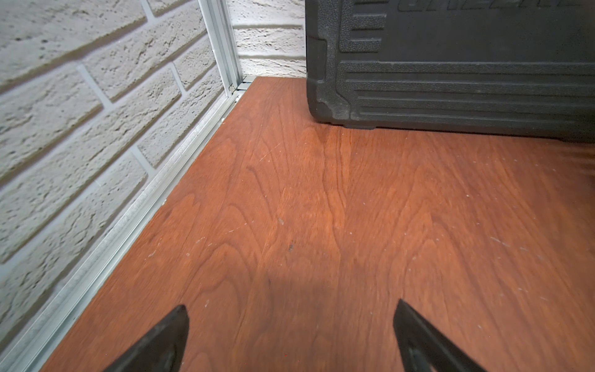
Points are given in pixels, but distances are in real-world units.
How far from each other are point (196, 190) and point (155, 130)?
0.111 metres

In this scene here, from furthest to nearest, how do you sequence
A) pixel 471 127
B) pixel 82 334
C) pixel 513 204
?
1. pixel 471 127
2. pixel 513 204
3. pixel 82 334

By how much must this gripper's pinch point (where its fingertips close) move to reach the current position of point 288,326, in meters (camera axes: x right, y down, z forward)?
(-0.004, 0.042, 0.053)

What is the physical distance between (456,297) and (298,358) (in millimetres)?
118

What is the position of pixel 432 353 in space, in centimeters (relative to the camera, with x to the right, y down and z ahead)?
(4.7, 5.2, 7.0)

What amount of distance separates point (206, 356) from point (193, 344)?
14 mm

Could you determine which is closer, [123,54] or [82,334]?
[82,334]

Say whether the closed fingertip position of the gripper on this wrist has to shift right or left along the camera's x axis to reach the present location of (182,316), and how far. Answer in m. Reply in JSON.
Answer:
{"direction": "left", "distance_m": 0.045}

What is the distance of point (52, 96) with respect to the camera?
7.27 inches

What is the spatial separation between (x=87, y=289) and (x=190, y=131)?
22.6 cm

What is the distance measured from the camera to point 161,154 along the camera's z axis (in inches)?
11.53

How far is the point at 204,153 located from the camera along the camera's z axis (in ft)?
0.938

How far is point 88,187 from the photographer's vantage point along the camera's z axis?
219mm

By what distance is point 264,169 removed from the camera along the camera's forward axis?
0.249m

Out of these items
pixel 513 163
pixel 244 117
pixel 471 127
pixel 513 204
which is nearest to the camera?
pixel 513 204

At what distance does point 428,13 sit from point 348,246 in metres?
0.201

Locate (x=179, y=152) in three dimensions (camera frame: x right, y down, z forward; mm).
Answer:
(-172, -50, 313)

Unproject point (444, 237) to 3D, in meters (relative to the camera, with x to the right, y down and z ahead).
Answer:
(0.129, 0.039, 0.178)

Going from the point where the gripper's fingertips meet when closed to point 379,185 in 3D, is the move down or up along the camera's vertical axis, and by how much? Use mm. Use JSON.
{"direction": "up", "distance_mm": 53}

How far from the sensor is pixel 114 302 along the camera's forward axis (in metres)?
0.174

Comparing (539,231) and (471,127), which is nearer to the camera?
(539,231)

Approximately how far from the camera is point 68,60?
190 mm

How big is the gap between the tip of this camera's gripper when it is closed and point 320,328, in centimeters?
6.7

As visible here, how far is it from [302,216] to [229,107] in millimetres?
270

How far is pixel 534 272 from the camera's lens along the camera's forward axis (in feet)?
0.509

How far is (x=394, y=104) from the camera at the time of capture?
0.796 feet
